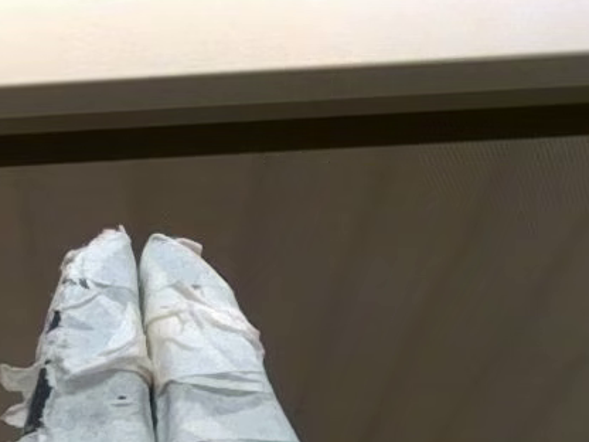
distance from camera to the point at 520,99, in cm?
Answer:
35.8 cm.
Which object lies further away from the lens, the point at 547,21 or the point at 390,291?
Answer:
The point at 390,291.
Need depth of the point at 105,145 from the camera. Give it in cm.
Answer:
32.7 cm.
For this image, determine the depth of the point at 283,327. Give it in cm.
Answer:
43.4 cm.
